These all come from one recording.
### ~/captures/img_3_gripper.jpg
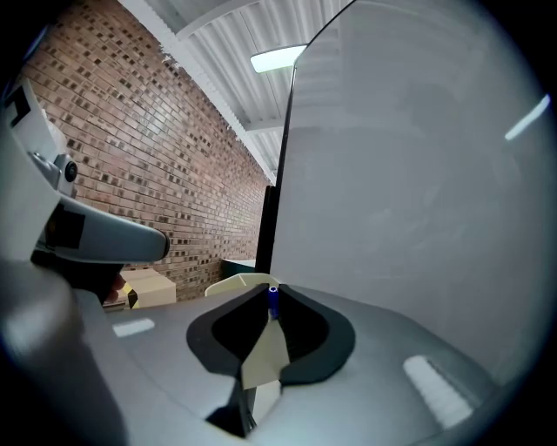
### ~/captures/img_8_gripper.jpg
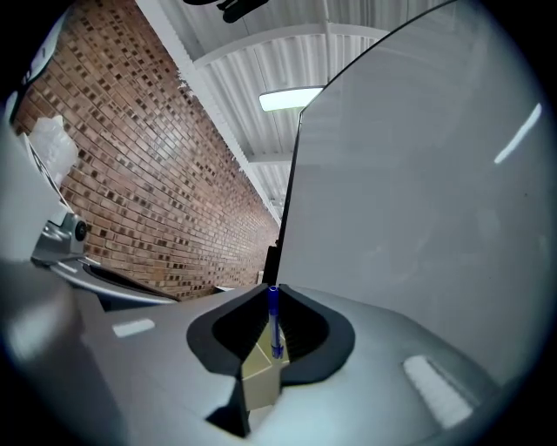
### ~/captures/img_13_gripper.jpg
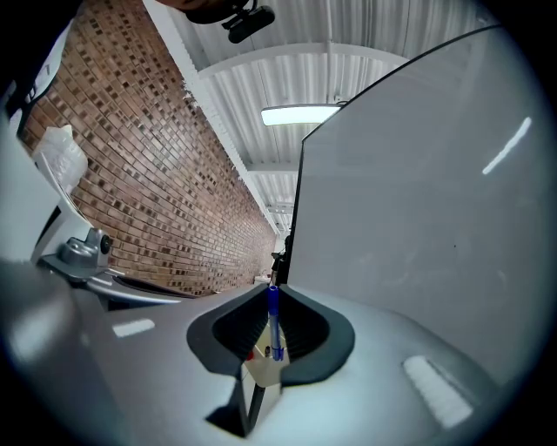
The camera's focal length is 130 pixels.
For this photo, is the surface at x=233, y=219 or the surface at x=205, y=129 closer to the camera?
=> the surface at x=205, y=129
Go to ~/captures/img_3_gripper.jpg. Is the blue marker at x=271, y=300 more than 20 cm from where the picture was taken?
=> no
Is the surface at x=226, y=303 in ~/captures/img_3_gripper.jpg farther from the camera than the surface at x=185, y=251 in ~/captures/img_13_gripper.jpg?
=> no
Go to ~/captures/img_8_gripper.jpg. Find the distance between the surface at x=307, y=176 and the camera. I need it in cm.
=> about 29.5 cm
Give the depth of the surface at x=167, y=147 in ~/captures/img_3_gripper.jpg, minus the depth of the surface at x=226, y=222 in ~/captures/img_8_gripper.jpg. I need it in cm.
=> -99.0 cm
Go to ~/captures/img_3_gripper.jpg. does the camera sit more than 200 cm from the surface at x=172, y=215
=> no
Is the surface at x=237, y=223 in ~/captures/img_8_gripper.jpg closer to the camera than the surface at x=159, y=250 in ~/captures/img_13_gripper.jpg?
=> no
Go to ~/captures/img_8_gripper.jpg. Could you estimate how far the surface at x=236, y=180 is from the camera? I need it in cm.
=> about 196.1 cm
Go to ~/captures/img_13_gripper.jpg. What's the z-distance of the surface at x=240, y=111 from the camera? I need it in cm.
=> about 154.7 cm
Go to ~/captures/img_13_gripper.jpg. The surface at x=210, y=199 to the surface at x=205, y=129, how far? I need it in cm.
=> about 85.0 cm
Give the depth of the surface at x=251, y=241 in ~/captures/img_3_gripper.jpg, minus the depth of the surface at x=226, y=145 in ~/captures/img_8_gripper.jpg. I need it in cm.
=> 99.8 cm
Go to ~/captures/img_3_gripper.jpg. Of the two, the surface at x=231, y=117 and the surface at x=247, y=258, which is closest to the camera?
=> the surface at x=231, y=117
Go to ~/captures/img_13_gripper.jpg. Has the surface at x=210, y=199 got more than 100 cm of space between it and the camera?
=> yes
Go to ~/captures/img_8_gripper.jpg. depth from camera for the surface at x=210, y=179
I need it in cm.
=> about 144.0 cm
